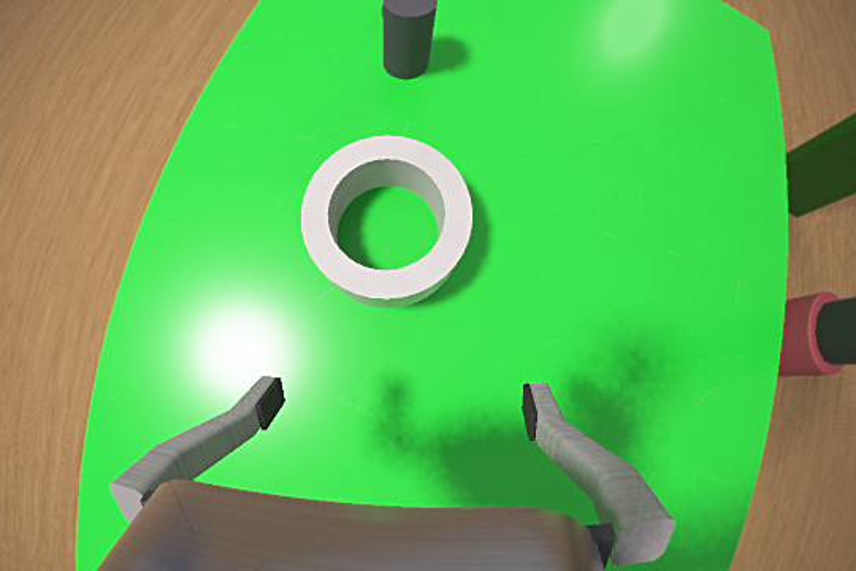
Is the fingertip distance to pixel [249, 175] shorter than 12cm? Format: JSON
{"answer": false}
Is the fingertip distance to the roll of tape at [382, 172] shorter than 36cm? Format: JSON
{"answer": true}
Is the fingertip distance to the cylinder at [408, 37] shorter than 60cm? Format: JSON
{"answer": true}
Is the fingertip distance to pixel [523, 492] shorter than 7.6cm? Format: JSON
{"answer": false}
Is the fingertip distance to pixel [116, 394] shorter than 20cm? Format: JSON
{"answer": false}
